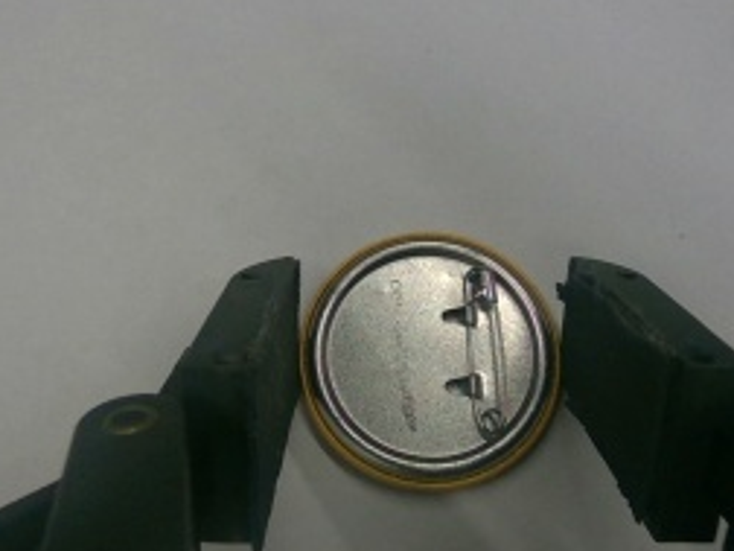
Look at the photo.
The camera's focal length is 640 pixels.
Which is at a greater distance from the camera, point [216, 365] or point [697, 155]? Point [697, 155]
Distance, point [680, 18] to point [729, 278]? 0.059 meters
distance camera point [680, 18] 0.134 meters
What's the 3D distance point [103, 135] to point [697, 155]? 0.119 meters
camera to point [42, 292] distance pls 0.118 meters
